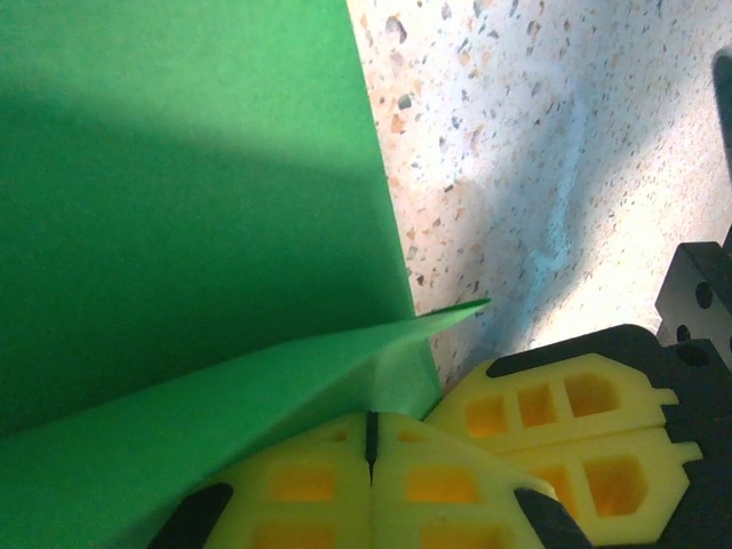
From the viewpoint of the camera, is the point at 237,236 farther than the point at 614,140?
No

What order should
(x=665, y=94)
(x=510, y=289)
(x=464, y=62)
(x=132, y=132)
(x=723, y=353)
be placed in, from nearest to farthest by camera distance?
(x=132, y=132), (x=464, y=62), (x=723, y=353), (x=510, y=289), (x=665, y=94)

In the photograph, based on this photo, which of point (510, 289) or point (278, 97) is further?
point (510, 289)

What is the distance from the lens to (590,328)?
20.4 cm

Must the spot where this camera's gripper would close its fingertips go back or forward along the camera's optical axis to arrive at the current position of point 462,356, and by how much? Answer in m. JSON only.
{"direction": "forward", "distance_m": 0.025}

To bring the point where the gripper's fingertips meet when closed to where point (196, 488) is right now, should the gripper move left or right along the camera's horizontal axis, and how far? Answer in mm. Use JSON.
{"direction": "left", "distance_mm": 25}

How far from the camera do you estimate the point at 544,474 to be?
89 millimetres

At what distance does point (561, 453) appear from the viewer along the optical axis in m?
0.090

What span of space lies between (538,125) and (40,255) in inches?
3.90

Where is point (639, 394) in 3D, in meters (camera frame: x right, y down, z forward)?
(0.056, 0.025, 0.091)

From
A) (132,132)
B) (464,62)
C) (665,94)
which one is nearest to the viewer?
(132,132)

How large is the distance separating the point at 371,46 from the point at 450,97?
0.021m

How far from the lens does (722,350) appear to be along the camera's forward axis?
9.9cm

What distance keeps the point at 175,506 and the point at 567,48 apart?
0.117m

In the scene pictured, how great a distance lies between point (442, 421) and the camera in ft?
0.355

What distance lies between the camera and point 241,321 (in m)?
0.062

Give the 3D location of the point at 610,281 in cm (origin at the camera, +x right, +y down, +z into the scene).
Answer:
(11.0, 0.4, 19.9)

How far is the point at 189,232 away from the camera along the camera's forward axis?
52 mm

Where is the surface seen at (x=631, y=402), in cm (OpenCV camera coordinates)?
(5.4, 2.6, 9.0)

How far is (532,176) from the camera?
0.360 feet

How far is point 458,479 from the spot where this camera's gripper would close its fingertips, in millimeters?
27

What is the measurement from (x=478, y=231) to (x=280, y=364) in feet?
0.183

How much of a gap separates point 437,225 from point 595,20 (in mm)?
66

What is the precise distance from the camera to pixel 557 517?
0.056m

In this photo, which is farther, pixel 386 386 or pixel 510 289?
pixel 510 289

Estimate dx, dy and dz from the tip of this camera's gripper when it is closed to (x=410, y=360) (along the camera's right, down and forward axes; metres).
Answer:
(0.008, -0.016, 0.002)

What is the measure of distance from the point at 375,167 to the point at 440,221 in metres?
0.024
